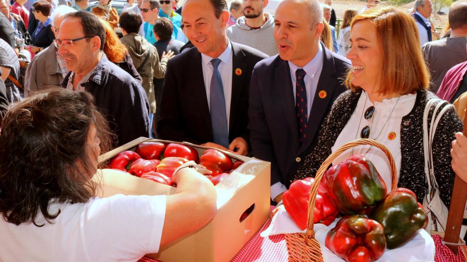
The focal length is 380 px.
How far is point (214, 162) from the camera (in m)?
1.654
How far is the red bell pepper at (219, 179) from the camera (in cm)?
147.9
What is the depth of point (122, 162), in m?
1.673
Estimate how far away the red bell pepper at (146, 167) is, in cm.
158.4
